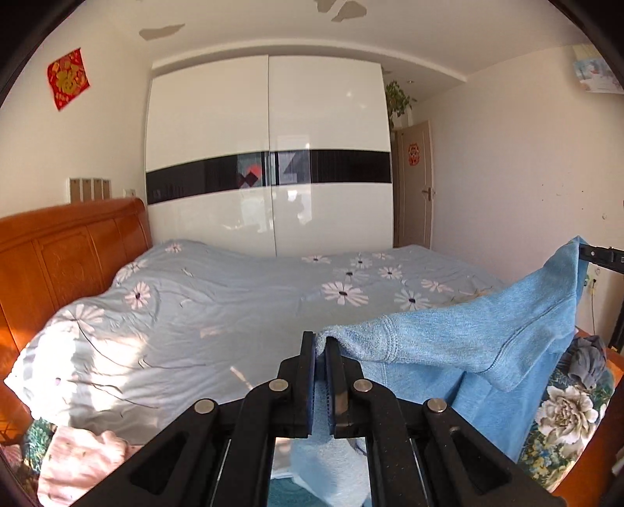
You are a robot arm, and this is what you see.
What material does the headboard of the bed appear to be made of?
The headboard appears to be made of wood.
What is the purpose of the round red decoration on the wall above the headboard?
The decoration is diamond-shaped, not round.
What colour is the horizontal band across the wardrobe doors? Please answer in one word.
Black
The pale blue daisy quilt near <242, 312> or the white wardrobe near <269, 156>: which one is nearer the camera?
pale blue daisy quilt
What's the camera's distance to the spot at pixel <410, 193>? [metres] Number only.
3.20
Depth of the spot at pixel <290, 246> from the viewer? [metres] Number only.
1.92
distance from camera to the spot at pixel <402, 180>? [metres] Number only.
3.31
